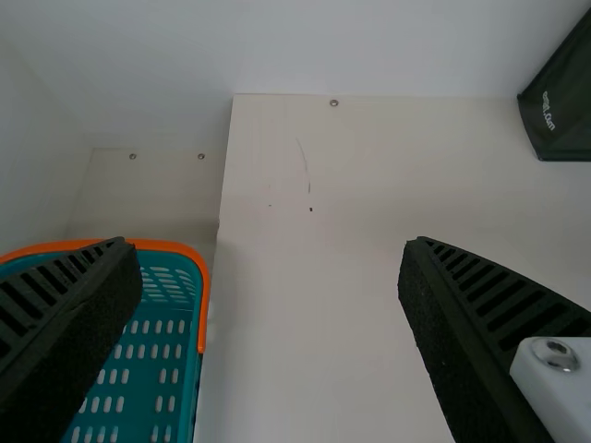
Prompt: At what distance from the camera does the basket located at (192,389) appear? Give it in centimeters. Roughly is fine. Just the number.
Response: 36

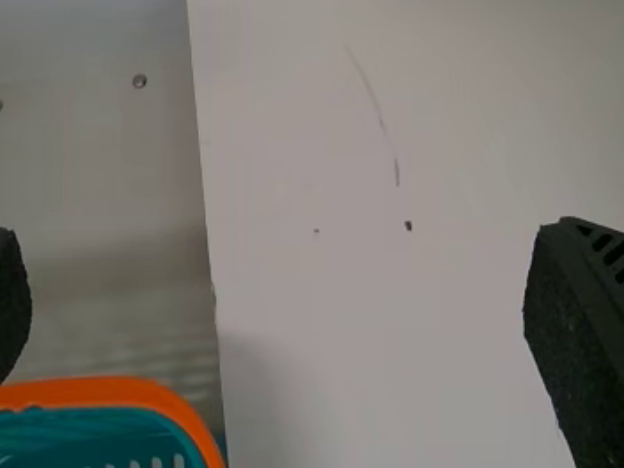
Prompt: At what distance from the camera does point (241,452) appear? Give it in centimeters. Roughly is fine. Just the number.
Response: 42

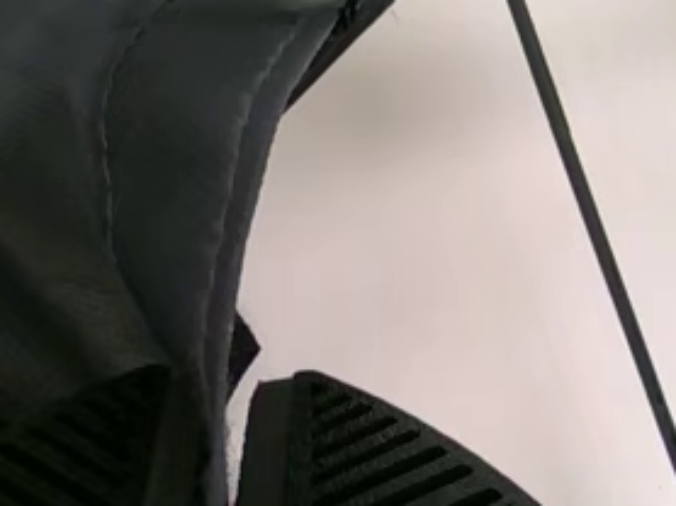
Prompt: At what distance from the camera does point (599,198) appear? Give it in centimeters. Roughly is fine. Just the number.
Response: 59

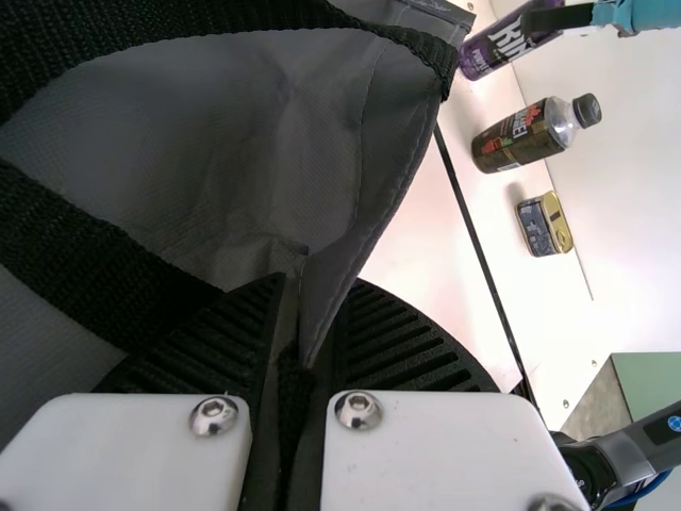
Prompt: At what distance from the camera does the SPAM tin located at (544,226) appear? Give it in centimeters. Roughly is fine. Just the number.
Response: 64

